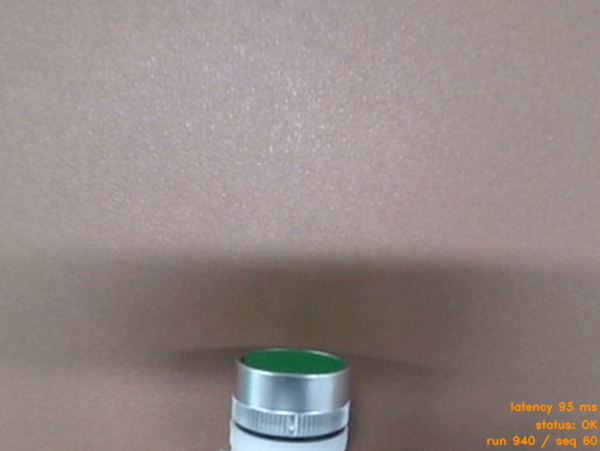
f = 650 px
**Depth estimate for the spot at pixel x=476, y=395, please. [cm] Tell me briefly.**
Somewhere near 16.3 cm.

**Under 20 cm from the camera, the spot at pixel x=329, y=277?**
yes

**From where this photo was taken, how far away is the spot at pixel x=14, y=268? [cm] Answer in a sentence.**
I'd estimate 16.3 cm.

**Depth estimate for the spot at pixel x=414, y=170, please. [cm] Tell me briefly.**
About 16.1 cm.

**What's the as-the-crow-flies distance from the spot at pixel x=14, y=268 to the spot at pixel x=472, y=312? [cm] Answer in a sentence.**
I get 11.7 cm.

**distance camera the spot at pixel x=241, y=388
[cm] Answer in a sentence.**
The spot at pixel x=241, y=388 sits about 14.4 cm away.

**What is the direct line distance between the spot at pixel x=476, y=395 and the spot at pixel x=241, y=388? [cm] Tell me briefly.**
Best guess: 6.3 cm.

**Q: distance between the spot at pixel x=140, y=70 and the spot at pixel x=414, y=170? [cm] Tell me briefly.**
Looks like 7.1 cm.

